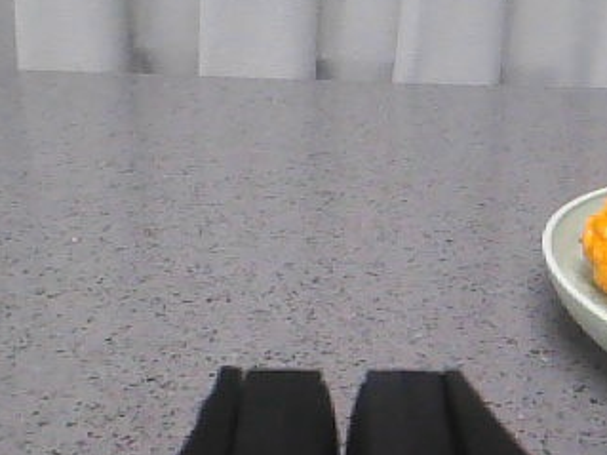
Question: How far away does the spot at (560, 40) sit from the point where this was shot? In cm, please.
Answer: 70.0 cm

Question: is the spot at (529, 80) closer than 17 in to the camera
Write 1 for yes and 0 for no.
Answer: 0

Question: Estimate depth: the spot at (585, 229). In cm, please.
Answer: 37.6 cm

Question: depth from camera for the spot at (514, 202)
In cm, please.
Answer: 45.9 cm

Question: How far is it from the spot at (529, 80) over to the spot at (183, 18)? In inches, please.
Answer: 10.6 in

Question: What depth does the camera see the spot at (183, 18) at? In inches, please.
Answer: 27.9 in

